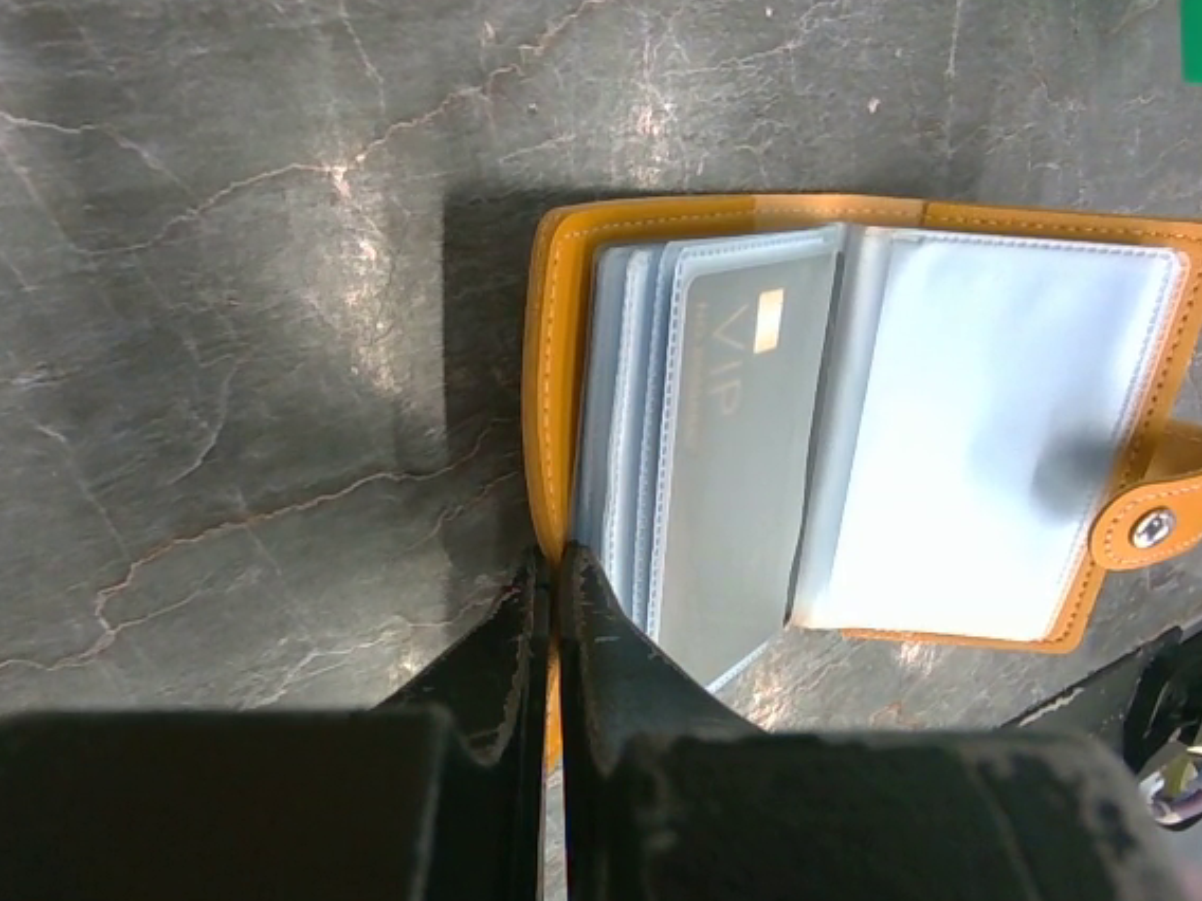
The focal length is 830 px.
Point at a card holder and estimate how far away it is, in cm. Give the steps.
Pixel: (1097, 443)
Opposite edges: (860, 632), (894, 200)
Apparent size = √((894 − 860)² + (632 − 200)²) = 433 px
Actual size ≈ 9.6 cm
Depth = focal length × actual size ÷ apparent size = 830 × 9.6 ÷ 433 = 18.4 cm
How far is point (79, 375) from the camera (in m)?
0.113
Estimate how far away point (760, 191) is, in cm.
16.0
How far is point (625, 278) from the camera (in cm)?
12.5
